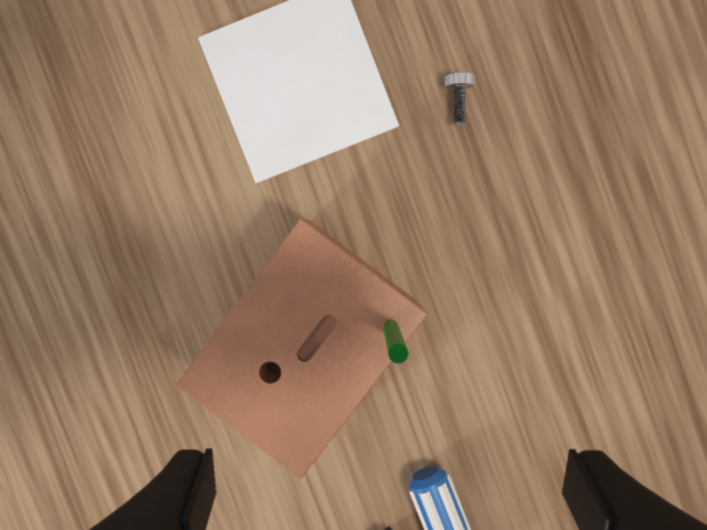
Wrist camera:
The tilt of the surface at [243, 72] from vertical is 90°.
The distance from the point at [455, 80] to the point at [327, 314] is 130 millimeters.
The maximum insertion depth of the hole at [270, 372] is 18 millimeters.
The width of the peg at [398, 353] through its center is 7 millimeters.
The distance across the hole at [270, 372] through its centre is 10 millimeters.
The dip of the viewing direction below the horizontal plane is 87°.
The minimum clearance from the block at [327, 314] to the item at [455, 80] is 81 millimeters.
